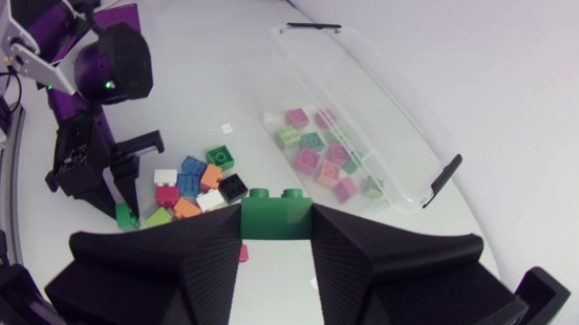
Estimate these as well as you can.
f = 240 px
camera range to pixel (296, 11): 29.7 inches
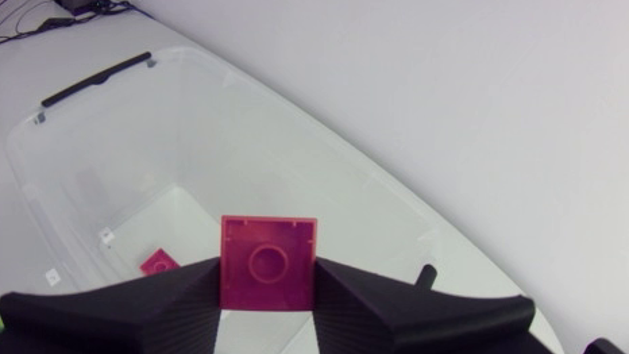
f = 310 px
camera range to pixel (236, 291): 3.8 inches
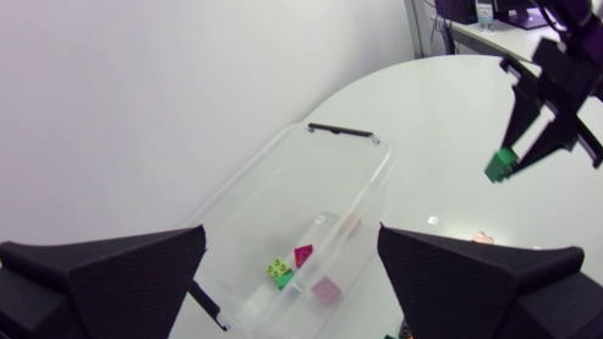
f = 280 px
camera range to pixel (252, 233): 16.2 inches
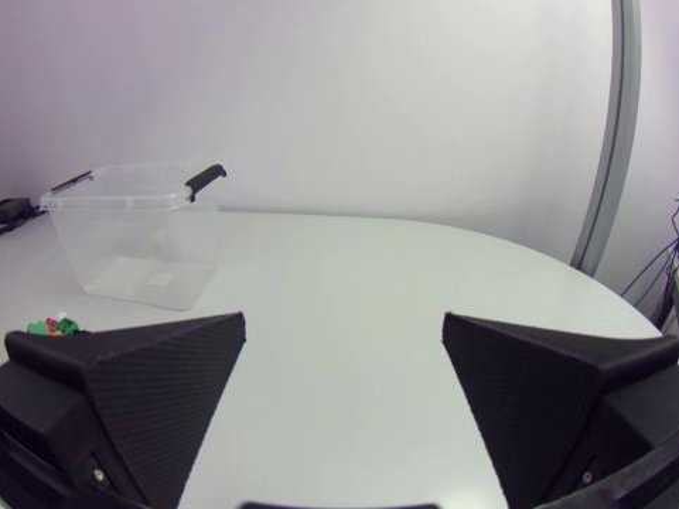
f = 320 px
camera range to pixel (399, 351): 15.1 inches
